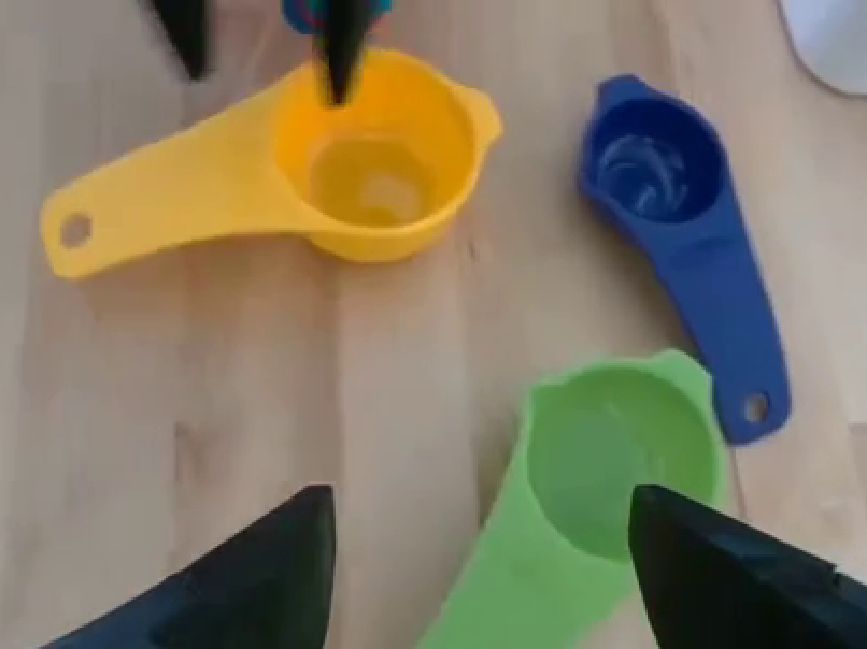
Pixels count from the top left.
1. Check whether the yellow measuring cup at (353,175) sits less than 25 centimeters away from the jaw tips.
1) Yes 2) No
1
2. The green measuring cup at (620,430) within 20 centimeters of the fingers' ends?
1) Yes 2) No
1
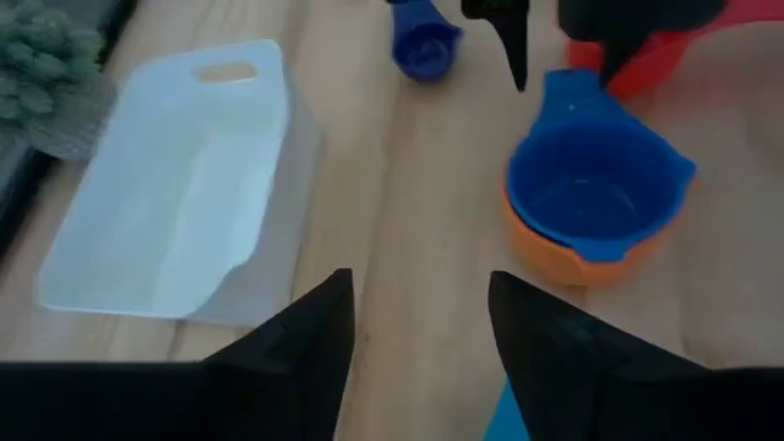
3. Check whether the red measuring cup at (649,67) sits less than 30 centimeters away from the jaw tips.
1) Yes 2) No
1
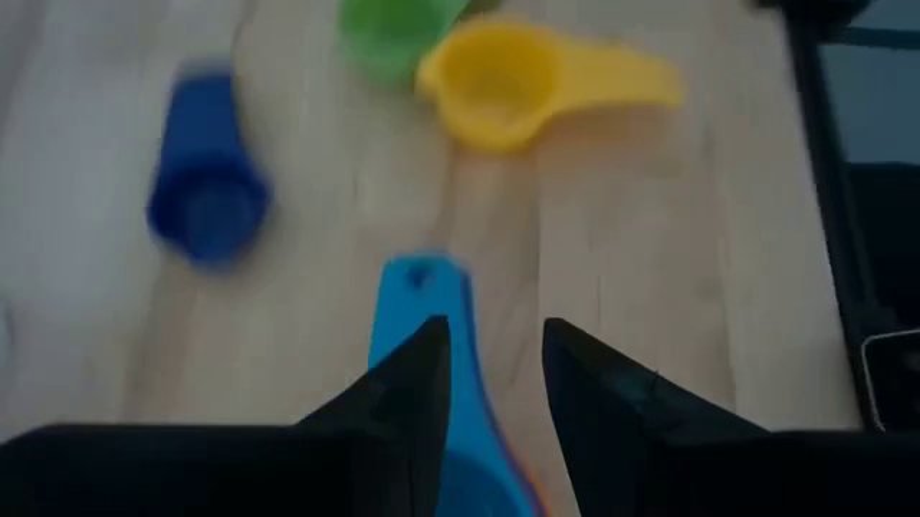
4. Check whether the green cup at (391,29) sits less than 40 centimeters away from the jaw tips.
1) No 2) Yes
2
